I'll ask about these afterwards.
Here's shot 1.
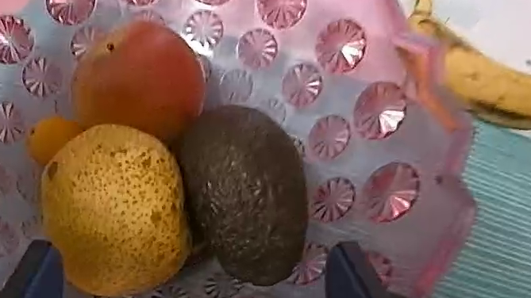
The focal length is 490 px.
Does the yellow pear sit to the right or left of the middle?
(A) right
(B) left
(B)
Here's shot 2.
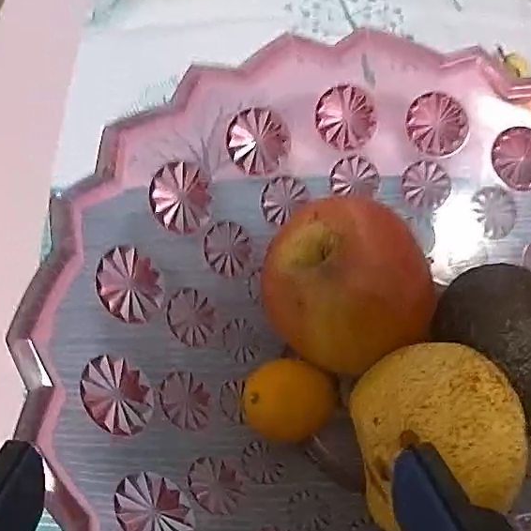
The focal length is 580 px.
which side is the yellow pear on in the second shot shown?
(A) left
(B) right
(B)
